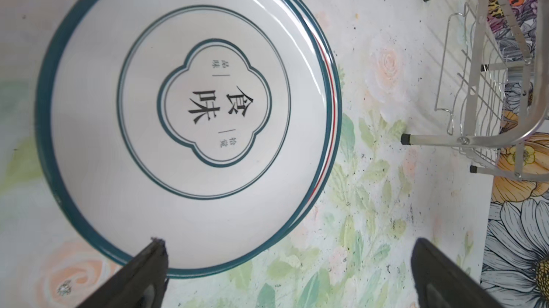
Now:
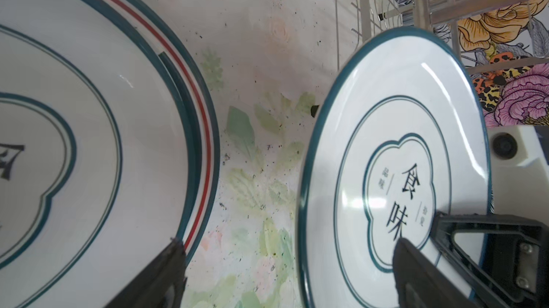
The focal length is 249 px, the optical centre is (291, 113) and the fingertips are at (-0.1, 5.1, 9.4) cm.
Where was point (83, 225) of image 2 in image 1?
[264, 159]
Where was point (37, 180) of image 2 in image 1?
[253, 121]
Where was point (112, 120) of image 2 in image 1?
[289, 96]
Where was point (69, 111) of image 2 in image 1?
[272, 85]
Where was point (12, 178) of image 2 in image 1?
[245, 116]
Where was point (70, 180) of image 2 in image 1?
[265, 128]
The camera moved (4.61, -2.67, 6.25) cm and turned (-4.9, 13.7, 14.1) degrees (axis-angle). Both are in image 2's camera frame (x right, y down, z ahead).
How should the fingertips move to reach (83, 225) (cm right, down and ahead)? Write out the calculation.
Same point in image 1: (264, 159)
Lens distortion: small
Corrected for the turn = (264, 159) rotated by (4.9, -13.7, -14.1) degrees = (213, 152)
Shift in x = 213 − 83 = 130 px
Pixels from centre = 213 − 291 = -78 px
Depth = (focal length × move right − pixels from centre × move ahead) / shift = (249 × 4.61 − (-78) × 6.25) / 130 = (1147.89 − (-487.5)) / 130 = 1635.39 / 130 = 12.6 cm
Right of the camera ≈ -10.5 cm
Down from the camera ≈ 5.3 cm
Offset = (right, down, depth) − fingertips = (-10.5, 5.3, 12.6) − (-0.1, 5.1, 9.4) = (-10.4, 0.2, 3.2) cm
Between the fingers? no
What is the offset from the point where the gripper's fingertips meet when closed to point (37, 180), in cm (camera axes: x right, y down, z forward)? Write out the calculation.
Same point in image 1: (253, 121)
Lens distortion: small
Corrected for the turn = (253, 121) rotated by (4.9, -13.7, -14.1) degrees = (190, 117)
Shift in x = 190 − 37 = 153 px
Pixels from centre = 190 − 291 = -101 px
Depth = (focal length × move right − pixels from centre × move ahead) / shift = (249 × 4.61 − (-101) × 6.25) / 153 = (1147.89 − (-631.25)) / 153 = 1779.14 / 153 = 11.6 cm
Right of the camera ≈ -11.9 cm
Down from the camera ≈ 2.9 cm
Offset = (right, down, depth) − fingertips = (-11.9, 2.9, 11.6) − (-0.1, 5.1, 9.4) = (-11.8, -2.2, 2.2) cm
Between the fingers? no
